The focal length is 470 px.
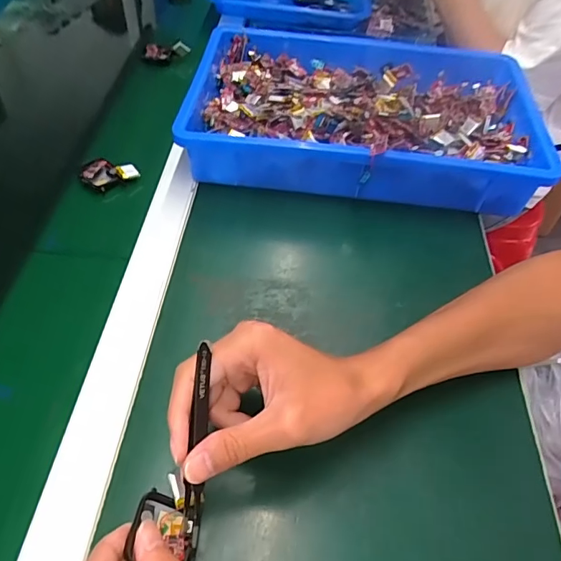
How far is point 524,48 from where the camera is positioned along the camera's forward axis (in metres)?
0.702

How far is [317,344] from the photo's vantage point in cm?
38.8

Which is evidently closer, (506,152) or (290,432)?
(290,432)

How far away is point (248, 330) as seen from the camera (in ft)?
0.901

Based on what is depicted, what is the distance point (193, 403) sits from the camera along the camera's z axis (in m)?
0.263

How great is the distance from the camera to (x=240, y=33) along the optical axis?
0.605 meters

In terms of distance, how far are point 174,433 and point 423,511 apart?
0.174 m

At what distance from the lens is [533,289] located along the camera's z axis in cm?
36.5

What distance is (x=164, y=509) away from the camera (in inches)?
10.68

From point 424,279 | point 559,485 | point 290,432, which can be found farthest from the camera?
point 559,485

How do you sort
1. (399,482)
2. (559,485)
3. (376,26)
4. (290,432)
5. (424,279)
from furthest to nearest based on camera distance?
(376,26)
(559,485)
(424,279)
(399,482)
(290,432)

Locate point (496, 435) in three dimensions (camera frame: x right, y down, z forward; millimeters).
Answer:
(156, 114, 339)

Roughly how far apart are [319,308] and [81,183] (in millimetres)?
296

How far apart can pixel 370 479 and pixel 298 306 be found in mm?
157

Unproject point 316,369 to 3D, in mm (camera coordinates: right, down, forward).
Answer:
(21, 55, 283)

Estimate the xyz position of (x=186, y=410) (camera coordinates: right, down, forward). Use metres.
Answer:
(-0.054, 0.076, 0.261)

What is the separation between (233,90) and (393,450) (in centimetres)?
44.4

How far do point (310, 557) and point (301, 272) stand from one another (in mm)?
237

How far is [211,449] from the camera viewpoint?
25.4cm

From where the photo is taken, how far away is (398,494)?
30.8 cm

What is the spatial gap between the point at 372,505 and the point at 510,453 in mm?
110

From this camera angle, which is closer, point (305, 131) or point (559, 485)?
point (305, 131)

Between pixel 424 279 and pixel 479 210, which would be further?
pixel 479 210
